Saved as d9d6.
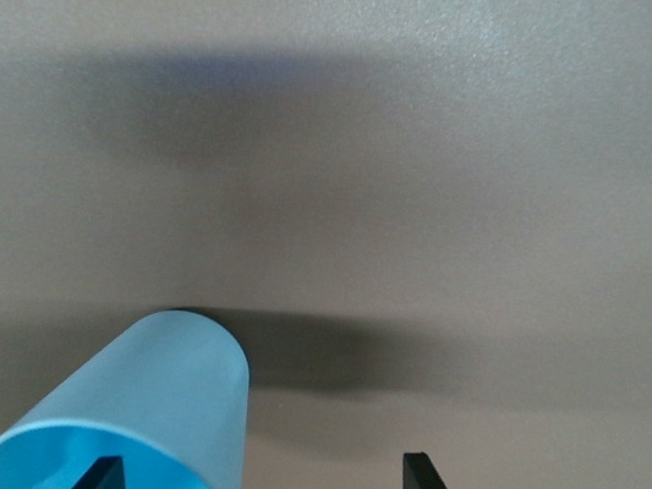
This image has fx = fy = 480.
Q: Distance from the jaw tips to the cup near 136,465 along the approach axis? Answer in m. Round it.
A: Approximately 0.03 metres
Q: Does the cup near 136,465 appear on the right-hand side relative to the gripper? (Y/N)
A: N
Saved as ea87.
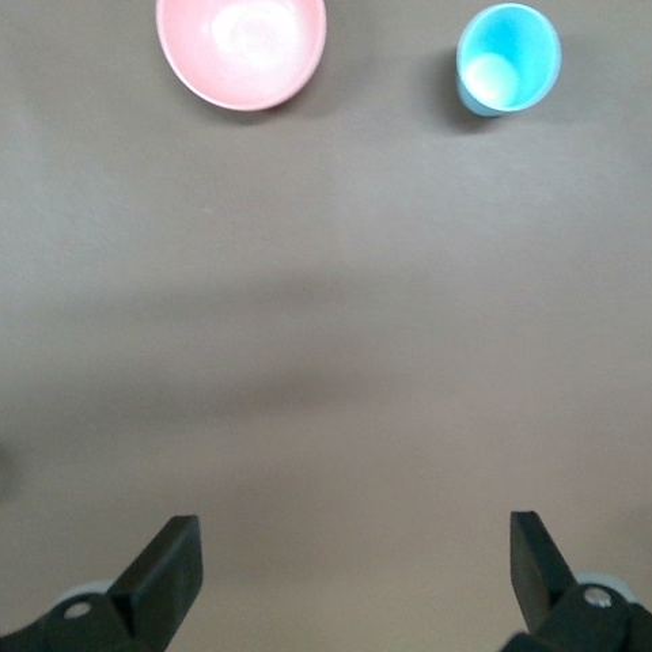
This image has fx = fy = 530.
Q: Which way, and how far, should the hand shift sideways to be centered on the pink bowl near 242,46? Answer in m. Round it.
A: 0.12 metres to the left
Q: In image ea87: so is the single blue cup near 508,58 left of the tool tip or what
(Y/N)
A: N
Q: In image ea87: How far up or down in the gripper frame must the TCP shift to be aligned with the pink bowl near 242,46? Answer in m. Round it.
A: 0.27 metres up
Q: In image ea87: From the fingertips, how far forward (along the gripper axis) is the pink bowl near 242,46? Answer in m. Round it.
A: Approximately 0.33 metres
